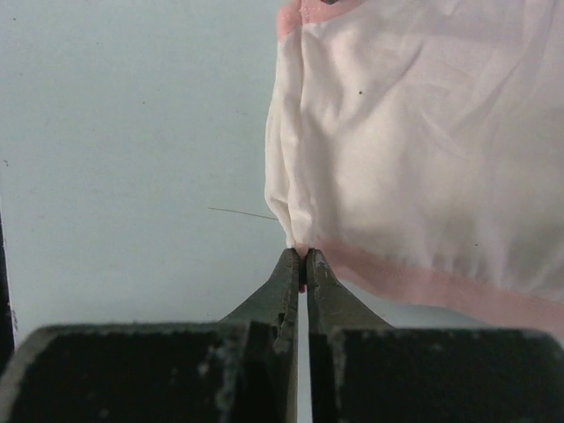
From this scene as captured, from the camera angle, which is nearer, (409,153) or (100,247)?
(409,153)

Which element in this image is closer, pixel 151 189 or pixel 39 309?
pixel 151 189

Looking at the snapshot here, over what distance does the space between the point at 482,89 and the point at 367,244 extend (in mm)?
72

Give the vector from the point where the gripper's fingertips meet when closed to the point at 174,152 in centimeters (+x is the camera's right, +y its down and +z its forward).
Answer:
(-5.3, -4.3, 1.2)

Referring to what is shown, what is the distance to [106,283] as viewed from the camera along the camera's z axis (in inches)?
7.09

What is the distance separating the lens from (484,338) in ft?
0.108

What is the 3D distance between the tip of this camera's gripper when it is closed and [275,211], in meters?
0.021

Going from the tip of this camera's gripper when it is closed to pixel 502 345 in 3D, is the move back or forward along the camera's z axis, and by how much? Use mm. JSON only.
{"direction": "back", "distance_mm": 117}

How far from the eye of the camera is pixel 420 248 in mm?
149

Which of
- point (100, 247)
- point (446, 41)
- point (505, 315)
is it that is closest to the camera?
point (446, 41)

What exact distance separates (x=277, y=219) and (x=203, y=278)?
0.146 feet

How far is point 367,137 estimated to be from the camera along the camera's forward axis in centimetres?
14.0

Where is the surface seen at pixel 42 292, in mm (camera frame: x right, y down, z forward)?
(-113, 38, 184)

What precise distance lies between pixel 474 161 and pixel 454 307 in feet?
0.204

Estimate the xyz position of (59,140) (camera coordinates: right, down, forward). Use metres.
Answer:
(-0.093, -0.030, 0.164)

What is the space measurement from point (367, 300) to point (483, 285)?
0.049 meters

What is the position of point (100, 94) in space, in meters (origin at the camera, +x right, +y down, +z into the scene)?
(-0.073, -0.047, 0.157)

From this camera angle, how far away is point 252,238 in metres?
0.168

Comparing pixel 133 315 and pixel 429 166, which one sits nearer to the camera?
pixel 429 166

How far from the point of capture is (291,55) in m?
0.136

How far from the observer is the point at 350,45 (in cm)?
13.3

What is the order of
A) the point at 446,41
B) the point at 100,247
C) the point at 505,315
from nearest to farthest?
1. the point at 446,41
2. the point at 505,315
3. the point at 100,247

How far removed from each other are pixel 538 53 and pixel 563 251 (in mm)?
77

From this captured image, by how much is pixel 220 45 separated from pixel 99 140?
65mm

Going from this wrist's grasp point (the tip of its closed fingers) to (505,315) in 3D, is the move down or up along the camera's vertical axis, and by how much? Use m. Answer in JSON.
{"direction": "down", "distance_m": 0.027}

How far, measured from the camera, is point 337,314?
0.083 meters

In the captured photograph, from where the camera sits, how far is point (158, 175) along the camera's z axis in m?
0.164
